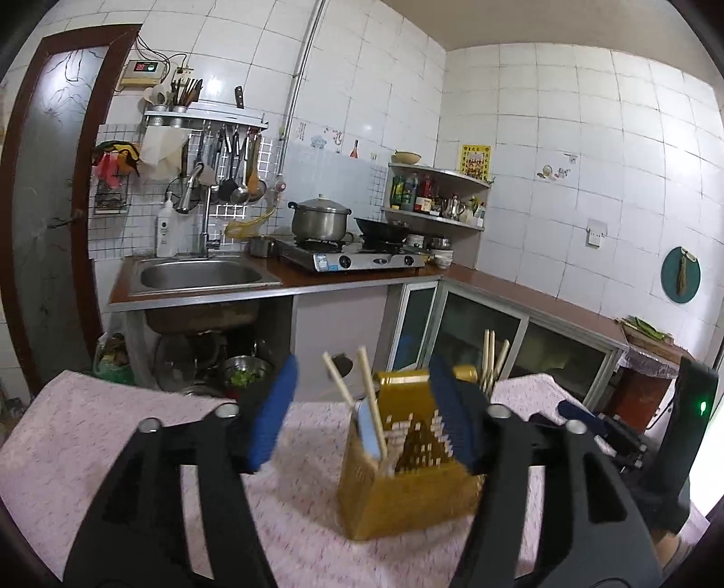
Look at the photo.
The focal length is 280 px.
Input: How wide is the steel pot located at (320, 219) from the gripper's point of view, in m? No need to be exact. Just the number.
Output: 0.23
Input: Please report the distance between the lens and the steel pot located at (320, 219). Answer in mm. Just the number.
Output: 1156
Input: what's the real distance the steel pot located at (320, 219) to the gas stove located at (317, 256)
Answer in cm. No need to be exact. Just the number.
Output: 20
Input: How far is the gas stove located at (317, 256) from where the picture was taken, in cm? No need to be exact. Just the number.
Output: 105
